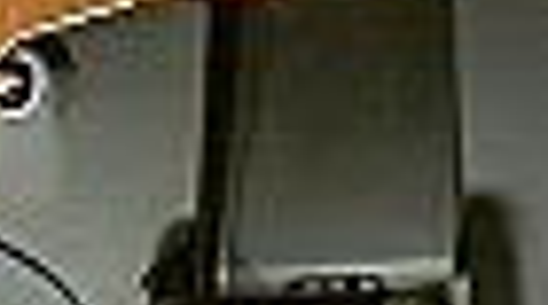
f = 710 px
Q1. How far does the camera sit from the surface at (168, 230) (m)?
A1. 0.508 meters

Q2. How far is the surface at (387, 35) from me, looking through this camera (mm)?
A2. 508 millimeters

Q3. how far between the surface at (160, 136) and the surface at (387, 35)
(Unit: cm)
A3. 18.0 centimeters

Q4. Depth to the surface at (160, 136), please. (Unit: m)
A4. 0.534 meters

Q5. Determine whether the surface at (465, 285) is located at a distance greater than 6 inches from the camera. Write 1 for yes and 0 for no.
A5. 1

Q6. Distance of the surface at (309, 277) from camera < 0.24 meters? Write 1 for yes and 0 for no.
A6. 0

